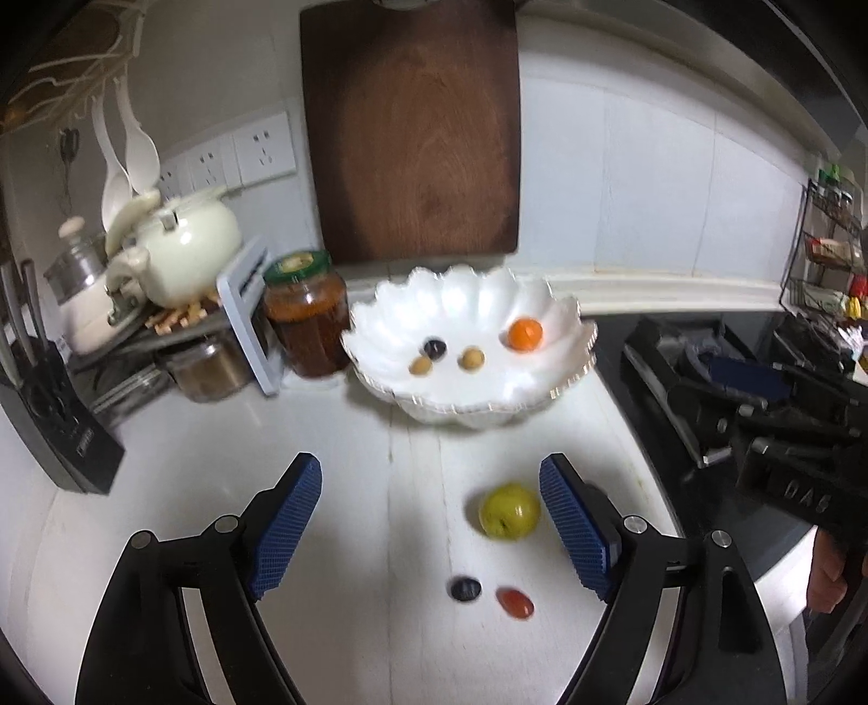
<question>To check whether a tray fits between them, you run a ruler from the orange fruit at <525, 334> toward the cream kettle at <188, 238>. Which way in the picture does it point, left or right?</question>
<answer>left</answer>
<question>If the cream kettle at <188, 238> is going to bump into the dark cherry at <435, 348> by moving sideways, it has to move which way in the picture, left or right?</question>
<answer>right</answer>
